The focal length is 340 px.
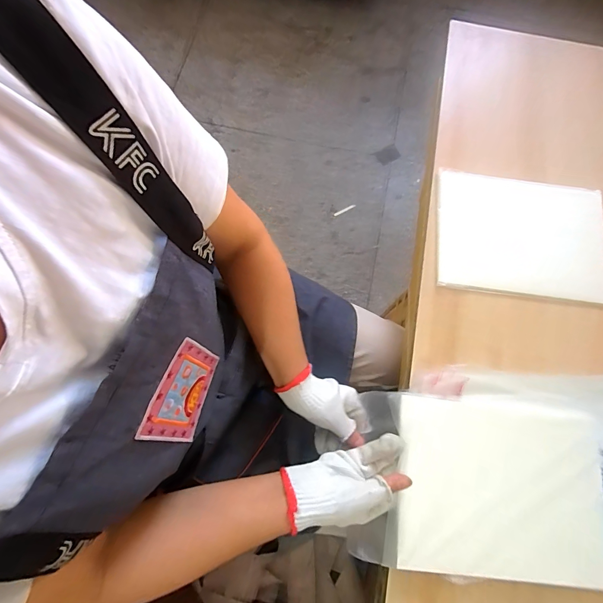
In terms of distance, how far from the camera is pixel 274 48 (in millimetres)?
1592

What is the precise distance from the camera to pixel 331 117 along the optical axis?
147.3cm

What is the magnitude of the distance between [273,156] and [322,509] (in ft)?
4.583

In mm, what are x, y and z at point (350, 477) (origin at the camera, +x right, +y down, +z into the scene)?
(55, 195, 383)

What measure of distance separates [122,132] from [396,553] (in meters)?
0.476

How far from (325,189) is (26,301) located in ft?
4.506

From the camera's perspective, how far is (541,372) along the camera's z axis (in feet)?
1.471

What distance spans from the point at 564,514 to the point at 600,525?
0.045m

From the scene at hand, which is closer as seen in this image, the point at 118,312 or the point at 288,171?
the point at 118,312

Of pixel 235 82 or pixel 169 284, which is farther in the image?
pixel 235 82

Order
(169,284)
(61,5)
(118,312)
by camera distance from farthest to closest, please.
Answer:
(169,284) > (118,312) > (61,5)

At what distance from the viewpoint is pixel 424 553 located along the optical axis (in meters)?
0.388

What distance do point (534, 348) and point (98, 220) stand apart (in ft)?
1.713

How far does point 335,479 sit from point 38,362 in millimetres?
307

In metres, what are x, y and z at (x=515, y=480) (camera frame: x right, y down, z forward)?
(0.264, 0.220, 0.416)

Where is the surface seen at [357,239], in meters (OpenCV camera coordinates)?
(0.237, -0.260, 1.399)

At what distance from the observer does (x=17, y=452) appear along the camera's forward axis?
0.628ft

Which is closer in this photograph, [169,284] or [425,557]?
[169,284]

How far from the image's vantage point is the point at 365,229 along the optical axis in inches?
55.55

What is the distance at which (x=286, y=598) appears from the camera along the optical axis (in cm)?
99.4

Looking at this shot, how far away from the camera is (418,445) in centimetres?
42.7

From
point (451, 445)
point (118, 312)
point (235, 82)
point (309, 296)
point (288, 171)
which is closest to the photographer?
point (118, 312)

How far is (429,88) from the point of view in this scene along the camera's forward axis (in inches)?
60.46
